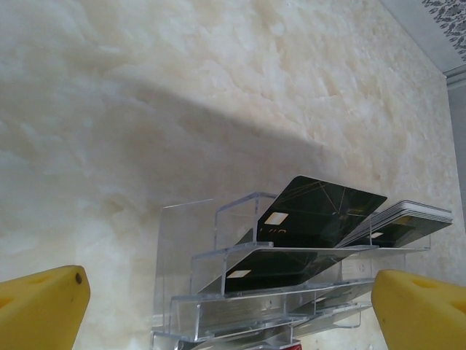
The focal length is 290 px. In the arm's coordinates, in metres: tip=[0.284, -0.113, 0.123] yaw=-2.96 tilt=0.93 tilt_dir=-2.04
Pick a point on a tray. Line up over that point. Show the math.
Tray: pixel (182, 292)
Spot straight below the gripper: (117, 264)
Error right in the image ≈ 0.046 m
Error up in the image ≈ -0.019 m
Image right, in the arm's axes = (cos(yaw), sin(yaw)) = (cos(-2.96), sin(-2.96)) = (-0.984, -0.181)
Image up, in the arm's axes = (-sin(yaw), cos(yaw)) = (0.181, -0.984)
Move = error right · image right + error up · image up = 0.046 · (-0.984, -0.181) + (-0.019) · (0.181, -0.984) = (-0.049, 0.010) m
New position = tip + move = (0.284, -0.113) + (-0.049, 0.010) = (0.235, -0.103) m
Length of the move = √((-0.049)² + 0.010²) = 0.050 m
Lined up before moving (within 0.02 m)? 0.050 ≥ 0.02, so no
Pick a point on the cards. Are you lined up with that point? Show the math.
Cards: pixel (320, 211)
Spot straight below the gripper: (117, 264)
Error right in the image ≈ 0.064 m
Error up in the image ≈ 0.030 m
Image right, in the arm's axes = (cos(yaw), sin(yaw)) = (cos(-2.96), sin(-2.96)) = (-0.984, -0.181)
Image up, in the arm's axes = (-sin(yaw), cos(yaw)) = (0.181, -0.984)
Move = error right · image right + error up · image up = 0.064 · (-0.984, -0.181) + 0.030 · (0.181, -0.984) = (-0.058, -0.041) m
New position = tip + move = (0.284, -0.113) + (-0.058, -0.041) = (0.226, -0.154) m
Length of the move = √((-0.058)² + (-0.041)²) = 0.071 m
Lined up (within 0.02 m)? 0.071 ≥ 0.02, so no
